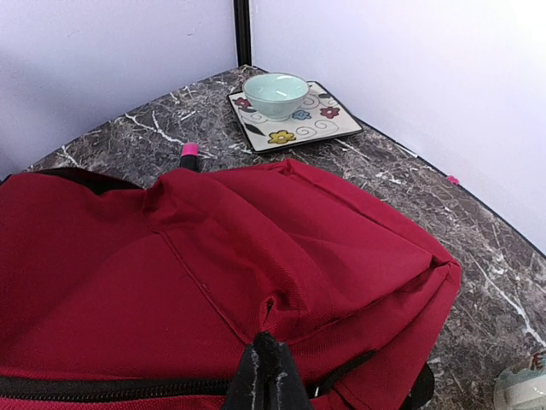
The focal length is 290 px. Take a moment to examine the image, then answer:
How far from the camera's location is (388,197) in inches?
16.31

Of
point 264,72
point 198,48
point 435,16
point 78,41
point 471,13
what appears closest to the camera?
point 471,13

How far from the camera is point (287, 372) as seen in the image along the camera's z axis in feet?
0.23

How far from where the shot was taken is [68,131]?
0.56 meters

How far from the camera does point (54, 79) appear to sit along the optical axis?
1.530 feet

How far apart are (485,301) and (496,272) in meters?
0.06

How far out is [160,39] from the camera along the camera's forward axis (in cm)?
58.3

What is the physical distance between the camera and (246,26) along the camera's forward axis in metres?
0.68

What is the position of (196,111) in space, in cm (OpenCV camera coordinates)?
(-14.2, -19.5, 57.4)

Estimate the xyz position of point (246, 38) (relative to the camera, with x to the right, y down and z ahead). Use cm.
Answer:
(-5.1, -45.4, 70.9)

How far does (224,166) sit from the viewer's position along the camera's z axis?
0.46 m

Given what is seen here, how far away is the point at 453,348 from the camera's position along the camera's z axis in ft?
0.87

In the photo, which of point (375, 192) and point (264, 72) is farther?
point (264, 72)

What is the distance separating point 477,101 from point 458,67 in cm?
6.0

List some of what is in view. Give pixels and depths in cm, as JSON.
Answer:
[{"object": "flowered plate", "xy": [328, 124], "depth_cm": 51.9}]

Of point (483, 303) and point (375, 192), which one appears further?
point (375, 192)

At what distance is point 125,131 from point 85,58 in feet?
0.65

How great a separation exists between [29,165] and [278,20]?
682 mm
